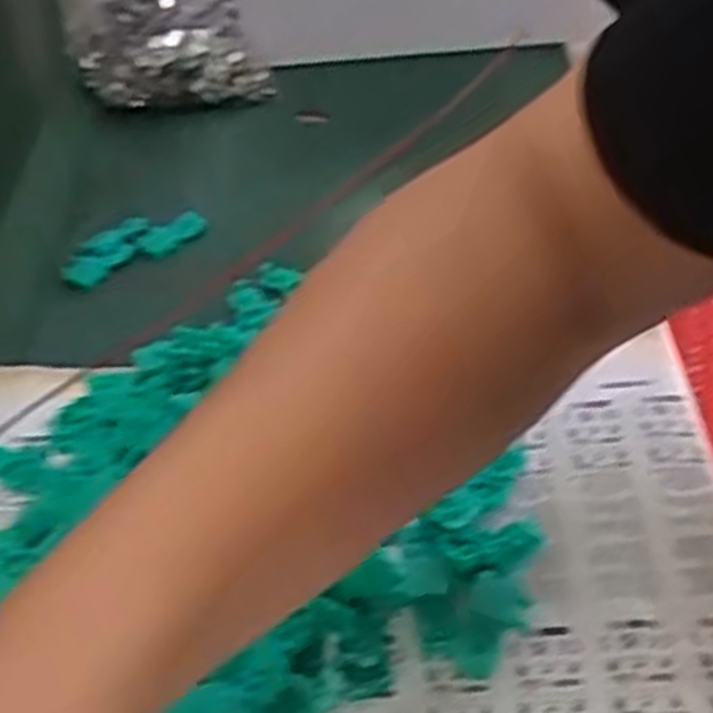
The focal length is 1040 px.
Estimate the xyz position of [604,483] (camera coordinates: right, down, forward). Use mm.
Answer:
(111, 57, 461)

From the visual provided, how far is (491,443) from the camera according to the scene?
339 mm

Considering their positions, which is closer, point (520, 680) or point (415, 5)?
point (520, 680)

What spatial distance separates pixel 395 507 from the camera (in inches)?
11.93

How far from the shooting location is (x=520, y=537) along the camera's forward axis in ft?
1.41

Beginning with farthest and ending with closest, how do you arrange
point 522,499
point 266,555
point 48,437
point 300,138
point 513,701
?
point 300,138
point 48,437
point 522,499
point 513,701
point 266,555

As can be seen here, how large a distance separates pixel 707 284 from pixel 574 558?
137 mm

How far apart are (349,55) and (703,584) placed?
54.0 cm

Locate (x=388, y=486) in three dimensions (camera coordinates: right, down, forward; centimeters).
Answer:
(0.9, 3.7, 29.5)

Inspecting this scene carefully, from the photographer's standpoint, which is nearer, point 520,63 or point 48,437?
point 48,437

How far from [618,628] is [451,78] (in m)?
0.51

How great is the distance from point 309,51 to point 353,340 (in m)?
0.56

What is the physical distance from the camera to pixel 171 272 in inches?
25.80

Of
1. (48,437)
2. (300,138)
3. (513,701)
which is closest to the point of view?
(513,701)

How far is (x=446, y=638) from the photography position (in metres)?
0.40

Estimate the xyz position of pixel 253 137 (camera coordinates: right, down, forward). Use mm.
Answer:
(-74, -155, 769)

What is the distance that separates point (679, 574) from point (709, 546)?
1.9 centimetres

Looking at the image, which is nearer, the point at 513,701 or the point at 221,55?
the point at 513,701

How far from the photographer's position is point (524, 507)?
45.3 centimetres

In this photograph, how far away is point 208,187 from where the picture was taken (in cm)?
75.1

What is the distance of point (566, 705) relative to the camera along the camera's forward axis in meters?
0.38

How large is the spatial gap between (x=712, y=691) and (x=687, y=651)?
0.73 inches

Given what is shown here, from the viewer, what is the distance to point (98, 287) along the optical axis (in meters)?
0.63
